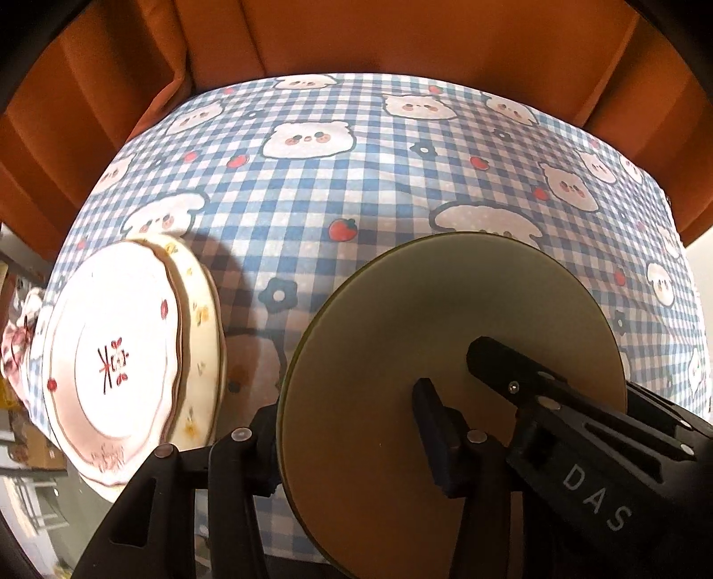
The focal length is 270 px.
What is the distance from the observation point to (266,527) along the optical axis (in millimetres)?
135

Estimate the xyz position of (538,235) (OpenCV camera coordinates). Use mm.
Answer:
(175, -74, 221)

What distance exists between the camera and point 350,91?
0.299 metres

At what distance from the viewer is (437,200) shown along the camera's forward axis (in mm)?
226

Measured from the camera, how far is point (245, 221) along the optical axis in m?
0.214

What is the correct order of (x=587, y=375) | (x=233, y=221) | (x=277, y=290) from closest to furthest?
(x=587, y=375)
(x=277, y=290)
(x=233, y=221)

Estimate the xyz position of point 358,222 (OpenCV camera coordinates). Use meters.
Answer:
(0.000, -0.072, 0.215)

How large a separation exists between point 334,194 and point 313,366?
186 mm

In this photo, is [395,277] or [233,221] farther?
[233,221]

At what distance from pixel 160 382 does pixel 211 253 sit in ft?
0.397

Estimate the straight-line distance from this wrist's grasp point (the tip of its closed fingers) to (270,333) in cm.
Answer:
8.2

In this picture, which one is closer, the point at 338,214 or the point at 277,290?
the point at 277,290

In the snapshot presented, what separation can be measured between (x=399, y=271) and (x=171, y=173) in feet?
1.046

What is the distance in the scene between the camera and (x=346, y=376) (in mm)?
95

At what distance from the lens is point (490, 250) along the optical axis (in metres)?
0.096

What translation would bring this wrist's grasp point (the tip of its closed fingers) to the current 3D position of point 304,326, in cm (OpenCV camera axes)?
(-3.7, -2.4, 5.4)

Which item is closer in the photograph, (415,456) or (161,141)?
(415,456)

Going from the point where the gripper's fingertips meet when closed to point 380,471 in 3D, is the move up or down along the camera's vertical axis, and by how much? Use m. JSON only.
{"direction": "down", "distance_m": 0.030}

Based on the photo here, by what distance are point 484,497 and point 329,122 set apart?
1.150 feet

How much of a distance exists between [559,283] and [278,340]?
166mm

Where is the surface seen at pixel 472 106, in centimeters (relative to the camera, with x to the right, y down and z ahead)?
(17.0, -31.0, 30.4)

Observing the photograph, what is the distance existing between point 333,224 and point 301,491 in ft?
0.627

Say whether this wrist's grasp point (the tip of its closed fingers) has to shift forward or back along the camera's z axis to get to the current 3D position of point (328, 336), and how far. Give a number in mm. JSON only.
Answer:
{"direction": "back", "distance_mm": 46}

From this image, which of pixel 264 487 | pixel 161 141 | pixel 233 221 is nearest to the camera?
pixel 264 487

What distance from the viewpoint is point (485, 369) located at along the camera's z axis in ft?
0.368

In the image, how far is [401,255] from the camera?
92 mm

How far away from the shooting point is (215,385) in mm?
128
